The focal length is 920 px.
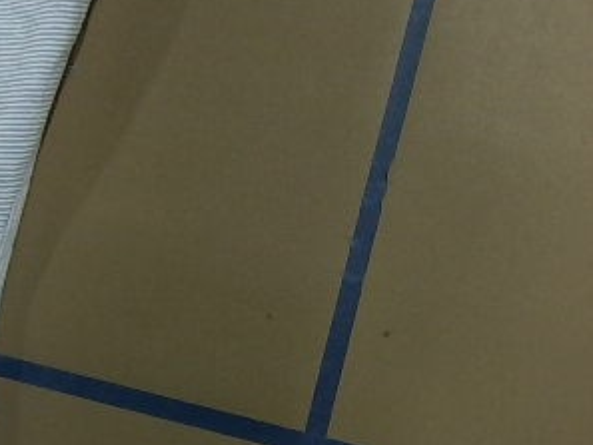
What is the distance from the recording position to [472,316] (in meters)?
0.423

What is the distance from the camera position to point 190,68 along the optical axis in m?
0.449

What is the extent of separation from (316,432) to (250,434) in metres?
0.030

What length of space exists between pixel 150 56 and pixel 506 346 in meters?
0.218

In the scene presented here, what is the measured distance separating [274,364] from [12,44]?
7.84 inches

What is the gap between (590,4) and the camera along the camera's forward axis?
446 millimetres

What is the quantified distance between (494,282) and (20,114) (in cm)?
23.5

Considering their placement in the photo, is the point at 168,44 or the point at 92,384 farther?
the point at 168,44

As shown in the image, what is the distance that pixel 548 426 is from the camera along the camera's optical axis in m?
0.413

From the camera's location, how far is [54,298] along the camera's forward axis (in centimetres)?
43.1

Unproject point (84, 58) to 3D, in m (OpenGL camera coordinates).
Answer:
(-0.104, 0.080, -0.452)

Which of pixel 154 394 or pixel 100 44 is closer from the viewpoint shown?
pixel 154 394

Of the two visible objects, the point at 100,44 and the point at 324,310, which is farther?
the point at 100,44

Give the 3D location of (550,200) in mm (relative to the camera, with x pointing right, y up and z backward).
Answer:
(118, 10, -430)

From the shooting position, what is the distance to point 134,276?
43.1 cm

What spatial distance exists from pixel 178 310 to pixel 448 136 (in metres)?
0.151

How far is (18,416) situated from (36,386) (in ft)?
0.051

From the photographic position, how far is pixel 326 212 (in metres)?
0.433

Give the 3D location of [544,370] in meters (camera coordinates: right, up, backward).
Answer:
(0.112, -0.067, -0.417)

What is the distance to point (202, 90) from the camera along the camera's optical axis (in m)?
0.446

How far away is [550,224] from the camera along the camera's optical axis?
0.429 metres
